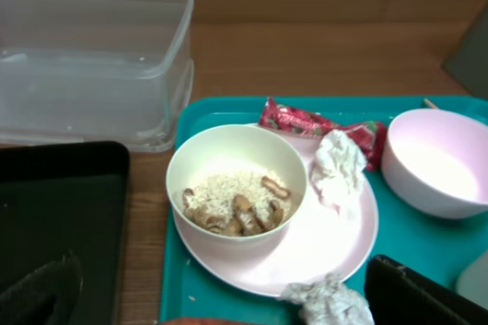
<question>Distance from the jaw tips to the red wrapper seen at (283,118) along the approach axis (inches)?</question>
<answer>8.6</answer>
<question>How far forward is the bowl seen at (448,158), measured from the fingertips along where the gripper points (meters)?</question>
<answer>0.221</answer>
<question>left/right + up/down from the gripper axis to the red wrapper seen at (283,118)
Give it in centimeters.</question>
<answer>6.0 to the right / 2.3 down</answer>
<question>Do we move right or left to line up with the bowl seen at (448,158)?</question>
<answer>right</answer>
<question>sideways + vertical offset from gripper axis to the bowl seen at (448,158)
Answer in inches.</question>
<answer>9.7 to the right / 2.7 down</answer>
